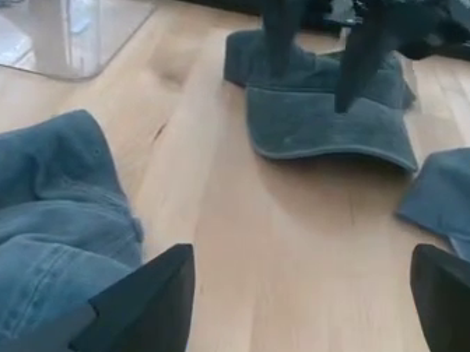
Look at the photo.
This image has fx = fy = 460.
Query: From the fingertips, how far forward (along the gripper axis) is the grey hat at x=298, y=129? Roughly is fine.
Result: Roughly 0.26 metres ahead of the tips.
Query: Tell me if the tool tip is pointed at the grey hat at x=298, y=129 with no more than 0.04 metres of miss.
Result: yes
